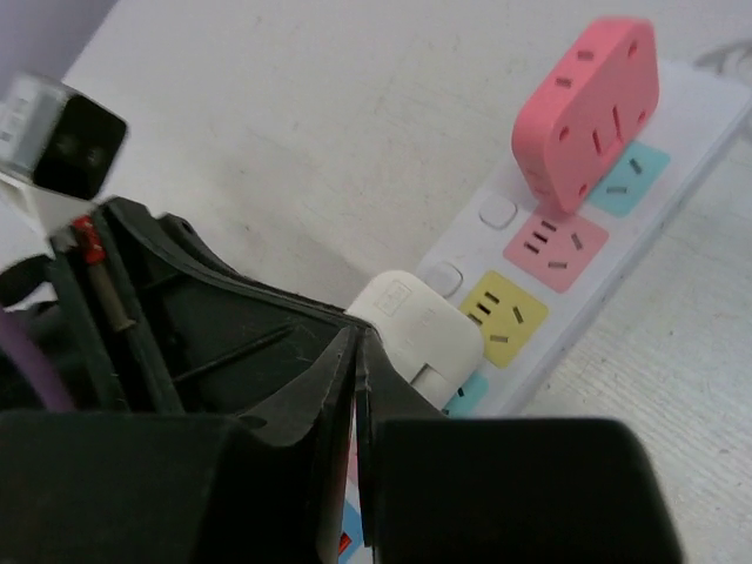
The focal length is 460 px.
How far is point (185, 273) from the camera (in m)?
0.184
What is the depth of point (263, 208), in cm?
32.0
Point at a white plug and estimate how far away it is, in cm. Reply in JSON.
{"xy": [431, 343], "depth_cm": 18.9}
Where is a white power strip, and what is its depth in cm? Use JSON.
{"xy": [531, 276], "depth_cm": 20.9}
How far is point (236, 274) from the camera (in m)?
0.214
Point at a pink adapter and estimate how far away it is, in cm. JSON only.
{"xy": [596, 99], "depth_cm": 17.9}
